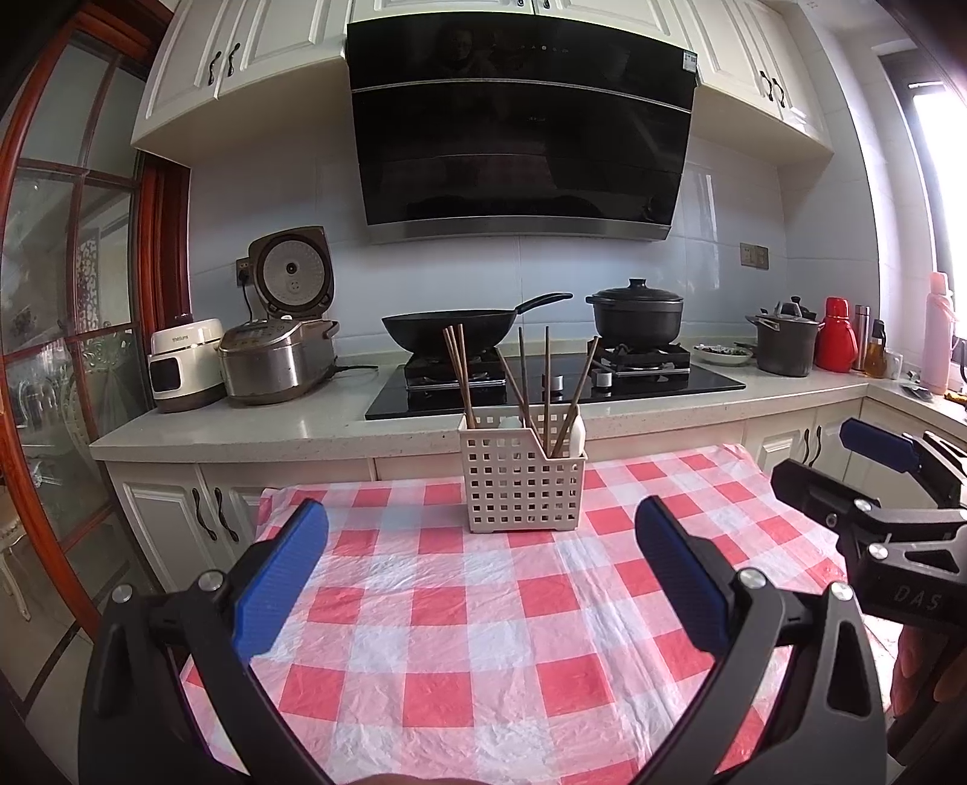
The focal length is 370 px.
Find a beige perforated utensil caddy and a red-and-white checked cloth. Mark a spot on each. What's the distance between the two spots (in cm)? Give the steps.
Beige perforated utensil caddy: at (515, 489), depth ~ 43.9 cm
Red-and-white checked cloth: at (431, 647), depth ~ 28.8 cm
Difference across the image ~ 14.9 cm
Depth difference = 43.9 - 28.8 = 15.1 cm
Straight-line distance = sqrt(difference across the image**2 + depth difference**2) = sqrt(14.9**2 + 15.1**2) = 21.2 cm
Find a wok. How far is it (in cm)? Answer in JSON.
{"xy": [417, 333], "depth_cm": 74.9}
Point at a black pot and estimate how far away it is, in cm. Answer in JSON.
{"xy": [642, 317], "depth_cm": 77.3}
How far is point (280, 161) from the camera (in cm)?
91.0
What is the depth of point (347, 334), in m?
1.105
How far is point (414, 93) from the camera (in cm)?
66.3
